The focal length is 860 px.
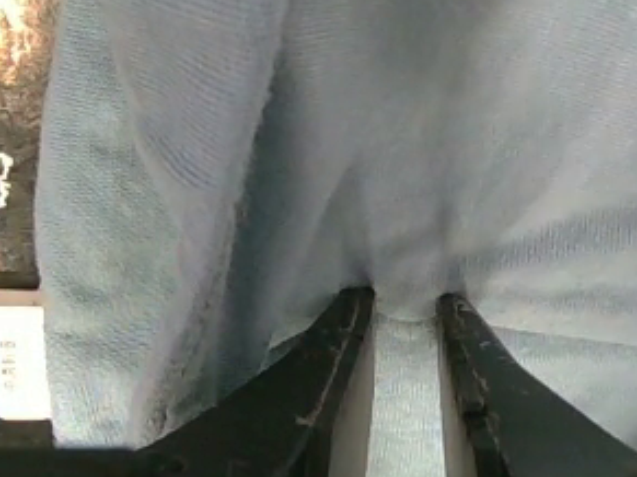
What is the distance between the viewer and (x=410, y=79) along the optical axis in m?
0.117

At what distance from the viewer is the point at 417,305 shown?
145mm

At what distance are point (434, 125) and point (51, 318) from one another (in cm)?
6.9

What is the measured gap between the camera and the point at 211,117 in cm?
10.8

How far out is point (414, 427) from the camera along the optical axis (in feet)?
0.541

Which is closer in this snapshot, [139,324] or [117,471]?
[117,471]

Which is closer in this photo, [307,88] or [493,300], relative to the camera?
[307,88]

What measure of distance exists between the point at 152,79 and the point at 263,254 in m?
0.034

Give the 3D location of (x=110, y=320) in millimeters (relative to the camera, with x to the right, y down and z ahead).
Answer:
(-32, 13, 140)

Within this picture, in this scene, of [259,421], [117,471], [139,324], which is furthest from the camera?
[139,324]

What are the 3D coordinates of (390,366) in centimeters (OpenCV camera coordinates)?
(1.3, 2.3, 15.4)

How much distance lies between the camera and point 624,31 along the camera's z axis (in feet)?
0.369

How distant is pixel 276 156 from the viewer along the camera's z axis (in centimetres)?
12.0

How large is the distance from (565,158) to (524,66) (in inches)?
0.70

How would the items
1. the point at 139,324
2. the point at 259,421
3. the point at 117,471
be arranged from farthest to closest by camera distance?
the point at 139,324
the point at 259,421
the point at 117,471

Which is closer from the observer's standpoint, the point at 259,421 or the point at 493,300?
the point at 259,421

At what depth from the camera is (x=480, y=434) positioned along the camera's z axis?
0.083 metres

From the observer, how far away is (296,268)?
134 mm

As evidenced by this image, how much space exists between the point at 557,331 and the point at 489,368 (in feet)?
0.175

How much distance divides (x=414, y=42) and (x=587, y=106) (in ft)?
0.090

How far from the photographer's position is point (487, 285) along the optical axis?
0.141m

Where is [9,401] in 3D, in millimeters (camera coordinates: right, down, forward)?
(-55, 29, 162)
